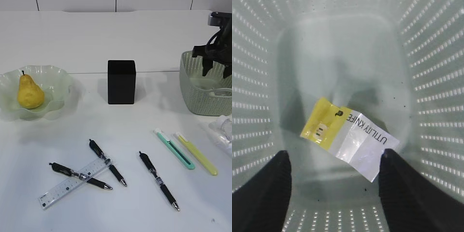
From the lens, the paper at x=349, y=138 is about 18.9 centimetres away.
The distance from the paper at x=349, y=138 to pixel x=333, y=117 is 2.2 centimetres.
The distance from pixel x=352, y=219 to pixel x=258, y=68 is 14.5 centimetres.
